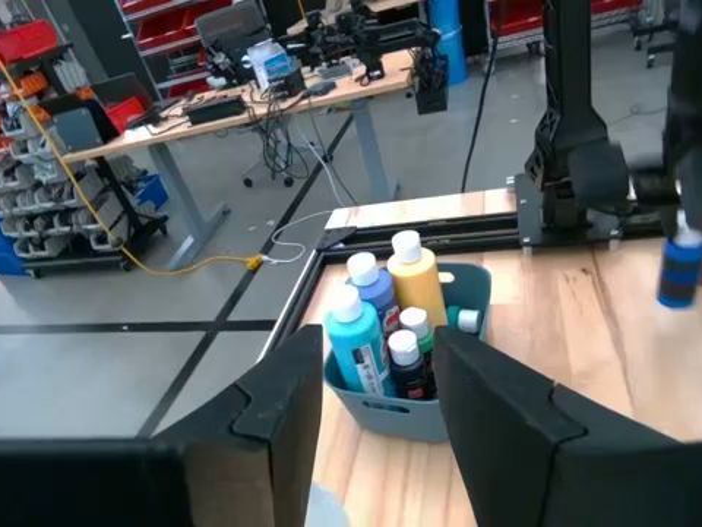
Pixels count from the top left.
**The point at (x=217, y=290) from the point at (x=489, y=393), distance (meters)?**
My estimate is 2.495 meters.

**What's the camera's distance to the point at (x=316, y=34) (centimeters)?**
It's 199.1 centimeters away.

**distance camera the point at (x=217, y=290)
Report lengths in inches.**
Approximately 96.8 inches.

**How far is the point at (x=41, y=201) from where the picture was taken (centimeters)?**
Estimated at 268.0 centimeters.

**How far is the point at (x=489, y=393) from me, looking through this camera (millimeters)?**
It's roughly 75 millimeters from the lens.

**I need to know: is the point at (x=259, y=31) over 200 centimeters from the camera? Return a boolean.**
true

